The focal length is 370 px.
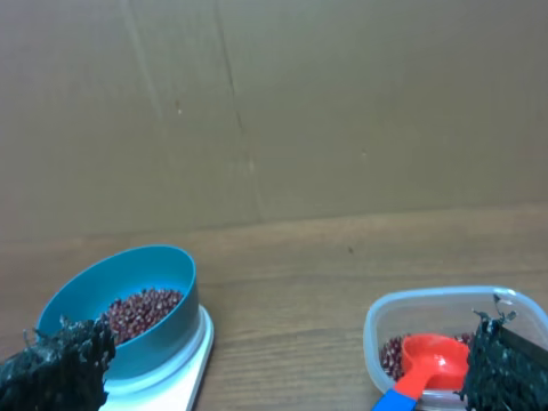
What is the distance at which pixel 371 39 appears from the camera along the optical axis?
1.691ft

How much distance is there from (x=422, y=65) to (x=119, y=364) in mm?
529

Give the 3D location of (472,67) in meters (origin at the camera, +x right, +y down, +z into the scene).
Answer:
(0.282, -0.196, 0.508)

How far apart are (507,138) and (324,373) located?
44.2 centimetres

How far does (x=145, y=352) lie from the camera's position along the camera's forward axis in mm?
361

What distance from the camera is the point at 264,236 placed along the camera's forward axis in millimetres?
646

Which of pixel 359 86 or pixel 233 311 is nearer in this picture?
pixel 233 311

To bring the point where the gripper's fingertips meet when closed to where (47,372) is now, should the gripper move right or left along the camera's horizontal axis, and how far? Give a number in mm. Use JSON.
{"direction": "left", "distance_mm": 48}

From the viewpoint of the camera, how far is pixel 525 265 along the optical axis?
0.462m

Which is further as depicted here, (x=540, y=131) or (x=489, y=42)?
(x=540, y=131)

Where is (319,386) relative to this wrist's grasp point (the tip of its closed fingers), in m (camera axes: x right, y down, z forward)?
(0.042, 0.151, 0.281)

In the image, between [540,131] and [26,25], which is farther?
[26,25]

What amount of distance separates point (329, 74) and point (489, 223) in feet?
1.097

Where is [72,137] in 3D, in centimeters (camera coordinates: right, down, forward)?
(-35.5, -12.0, 67.1)

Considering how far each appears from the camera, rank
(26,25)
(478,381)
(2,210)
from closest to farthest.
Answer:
(478,381), (26,25), (2,210)

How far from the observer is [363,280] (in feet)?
1.640

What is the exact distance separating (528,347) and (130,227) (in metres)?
0.750

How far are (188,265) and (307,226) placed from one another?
0.851 ft

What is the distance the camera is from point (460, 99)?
1.743 feet

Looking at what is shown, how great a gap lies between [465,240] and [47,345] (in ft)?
1.836

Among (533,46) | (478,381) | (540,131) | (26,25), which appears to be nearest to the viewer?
(478,381)

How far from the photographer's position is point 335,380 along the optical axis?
37.9cm

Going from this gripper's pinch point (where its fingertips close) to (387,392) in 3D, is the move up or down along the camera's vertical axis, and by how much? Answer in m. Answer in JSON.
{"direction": "down", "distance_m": 0.105}

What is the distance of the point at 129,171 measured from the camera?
0.685 m

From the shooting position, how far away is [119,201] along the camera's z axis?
720mm

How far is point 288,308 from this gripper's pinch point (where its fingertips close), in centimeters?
39.9

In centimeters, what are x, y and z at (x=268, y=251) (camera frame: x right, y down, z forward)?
(-0.7, 7.5, 60.1)
